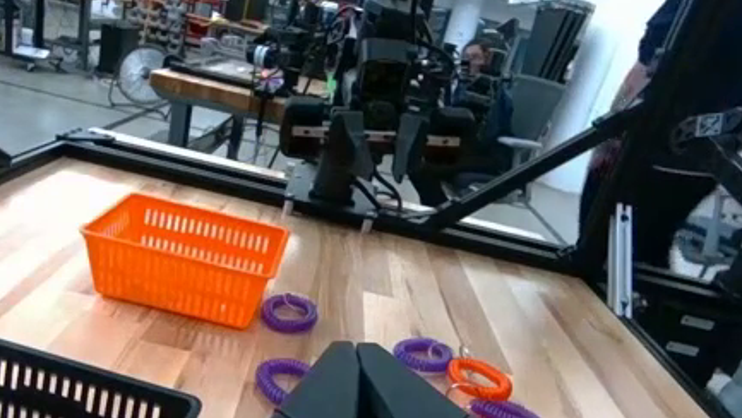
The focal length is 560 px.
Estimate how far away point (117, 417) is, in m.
0.282
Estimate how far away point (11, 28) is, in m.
4.182
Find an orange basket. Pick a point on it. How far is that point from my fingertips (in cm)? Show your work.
Where the fingertips would meet: at (363, 373), depth ≈ 11.0 cm
Orange basket: at (184, 259), depth ≈ 41.8 cm
Ahead = object depth - fingertip depth = 41.8 - 11.0 = 30.8 cm
Right of the fingertips ≈ -10.6 cm
Down from the fingertips ≈ -3.2 cm
Distance = √(ahead² + right² + down²) = √(30.8² + (-10.6)² + (-3.2)²) = 32.7 cm
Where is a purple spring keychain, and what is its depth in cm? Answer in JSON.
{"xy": [287, 324], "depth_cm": 46.6}
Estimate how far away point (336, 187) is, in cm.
74.6
